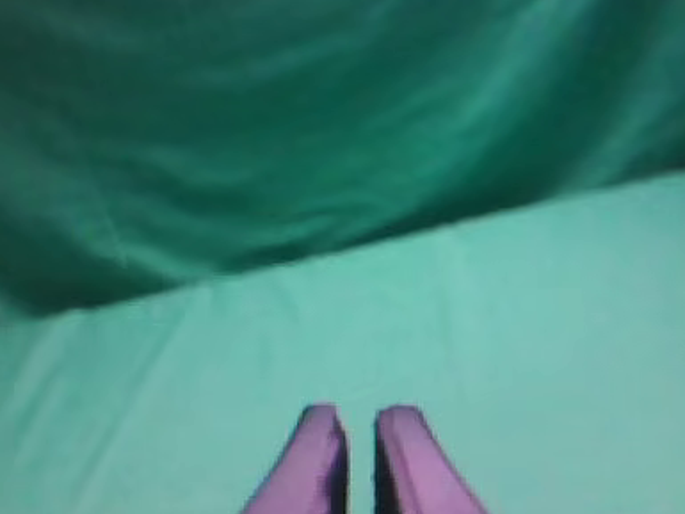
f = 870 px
- estimated depth of point (490, 420): 48.4 centimeters.
- point (153, 287) rearward offset from point (611, 440): 40.8 centimeters.
- point (200, 390) or point (255, 125) nearer camera: Point (200, 390).
- camera-to-point (95, 54) distance: 72.6 centimeters.
- point-to-point distance point (490, 420)–point (153, 287): 45.2 centimeters.
- depth at point (54, 54): 73.0 centimeters.
